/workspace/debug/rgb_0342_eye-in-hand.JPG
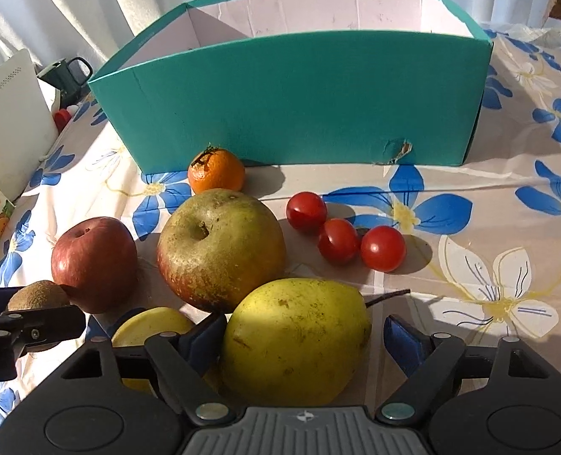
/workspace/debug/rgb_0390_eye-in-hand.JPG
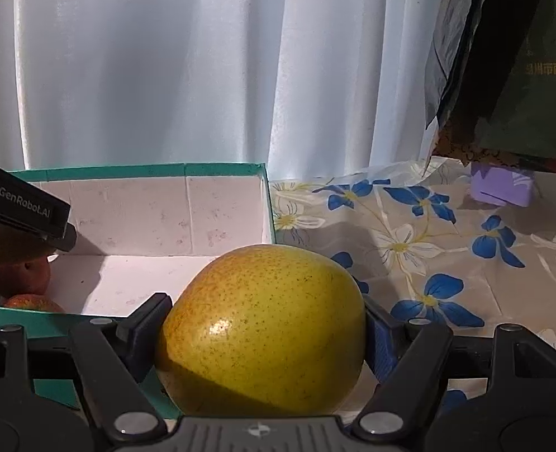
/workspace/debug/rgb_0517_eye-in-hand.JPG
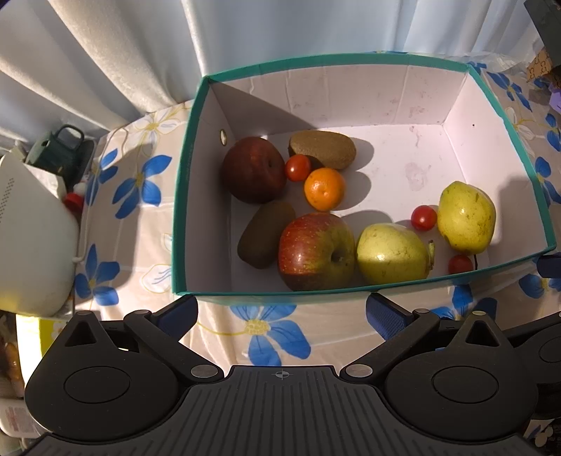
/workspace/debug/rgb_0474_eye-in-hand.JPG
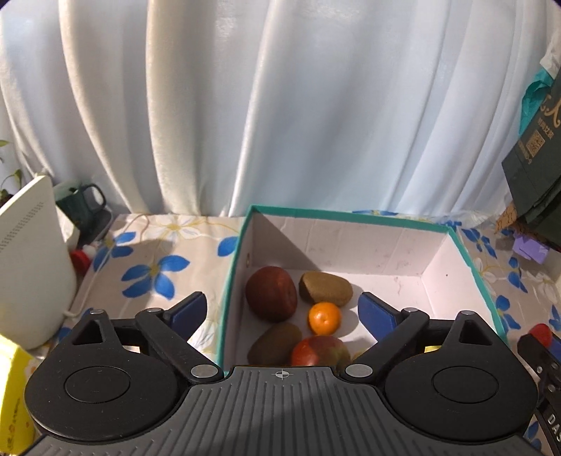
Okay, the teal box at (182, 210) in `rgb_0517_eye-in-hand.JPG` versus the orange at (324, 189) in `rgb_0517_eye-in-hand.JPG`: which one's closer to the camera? The teal box is nearer the lens.
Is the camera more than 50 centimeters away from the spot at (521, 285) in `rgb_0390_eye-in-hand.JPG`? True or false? false
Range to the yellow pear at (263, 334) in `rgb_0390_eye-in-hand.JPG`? 9.7 centimeters or so.
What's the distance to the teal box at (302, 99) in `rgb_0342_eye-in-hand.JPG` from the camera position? That's 18.8 centimeters.
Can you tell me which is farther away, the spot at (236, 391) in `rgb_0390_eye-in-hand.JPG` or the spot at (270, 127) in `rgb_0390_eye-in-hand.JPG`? The spot at (270, 127) in `rgb_0390_eye-in-hand.JPG`, by depth.
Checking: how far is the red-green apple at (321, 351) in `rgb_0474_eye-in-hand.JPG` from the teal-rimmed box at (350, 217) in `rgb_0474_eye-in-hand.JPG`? Straight line: 17.1 centimeters.
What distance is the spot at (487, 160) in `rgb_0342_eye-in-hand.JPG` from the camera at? Roughly 21.2 centimeters.
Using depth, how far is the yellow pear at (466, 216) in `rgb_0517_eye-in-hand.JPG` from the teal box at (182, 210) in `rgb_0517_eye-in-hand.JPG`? That's roughly 23.1 centimeters.
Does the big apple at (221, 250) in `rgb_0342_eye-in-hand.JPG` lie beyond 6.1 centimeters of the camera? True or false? true
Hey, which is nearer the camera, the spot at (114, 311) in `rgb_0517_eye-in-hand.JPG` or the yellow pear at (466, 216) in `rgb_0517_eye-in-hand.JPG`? The closer one is the yellow pear at (466, 216) in `rgb_0517_eye-in-hand.JPG`.
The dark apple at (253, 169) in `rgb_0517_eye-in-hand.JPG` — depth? It's about 22.7 centimeters away.
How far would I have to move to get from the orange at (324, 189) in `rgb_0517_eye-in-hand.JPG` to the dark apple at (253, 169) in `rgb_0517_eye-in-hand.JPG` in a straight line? Looks like 6.7 centimeters.
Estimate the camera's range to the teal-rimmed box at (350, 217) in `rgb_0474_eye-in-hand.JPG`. 32.0 centimeters from the camera.
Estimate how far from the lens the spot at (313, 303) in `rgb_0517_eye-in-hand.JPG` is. 23.7 centimeters.
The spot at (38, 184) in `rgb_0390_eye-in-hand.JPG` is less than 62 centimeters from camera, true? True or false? true
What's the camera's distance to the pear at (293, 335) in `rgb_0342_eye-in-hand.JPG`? 10.4 centimeters from the camera.
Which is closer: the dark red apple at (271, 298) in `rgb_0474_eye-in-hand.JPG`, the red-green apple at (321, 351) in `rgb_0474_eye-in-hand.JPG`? Going with the red-green apple.
